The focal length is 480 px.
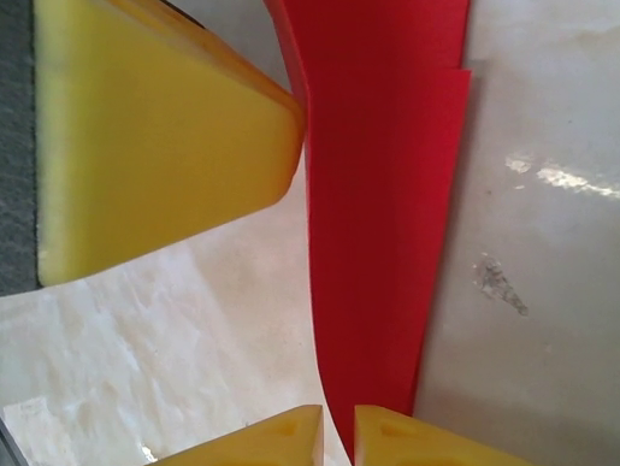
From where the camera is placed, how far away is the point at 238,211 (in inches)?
2.92

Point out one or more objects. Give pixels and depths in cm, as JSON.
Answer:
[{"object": "paper", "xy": [373, 195], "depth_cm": 9.4}]

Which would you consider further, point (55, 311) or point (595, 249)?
point (55, 311)

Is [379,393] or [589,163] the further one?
[379,393]

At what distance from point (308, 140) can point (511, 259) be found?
4.5 centimetres

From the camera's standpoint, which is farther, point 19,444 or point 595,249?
point 19,444

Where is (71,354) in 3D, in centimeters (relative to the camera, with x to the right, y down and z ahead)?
(-10.5, 5.4, 21.2)

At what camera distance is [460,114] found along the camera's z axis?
0.090 m

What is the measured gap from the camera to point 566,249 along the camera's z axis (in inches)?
3.12

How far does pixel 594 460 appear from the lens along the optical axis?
76 millimetres

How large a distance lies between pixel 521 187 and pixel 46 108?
7.4 centimetres

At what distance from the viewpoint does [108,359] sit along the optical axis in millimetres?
189

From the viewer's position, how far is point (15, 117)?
0.050 meters

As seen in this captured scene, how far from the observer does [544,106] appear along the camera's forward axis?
81 millimetres

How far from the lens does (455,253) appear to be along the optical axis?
0.093m

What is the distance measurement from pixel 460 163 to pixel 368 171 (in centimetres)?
1.8

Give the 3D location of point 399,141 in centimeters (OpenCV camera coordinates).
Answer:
(1.8, -1.8, 9.3)

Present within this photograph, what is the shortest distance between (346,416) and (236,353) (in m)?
0.047
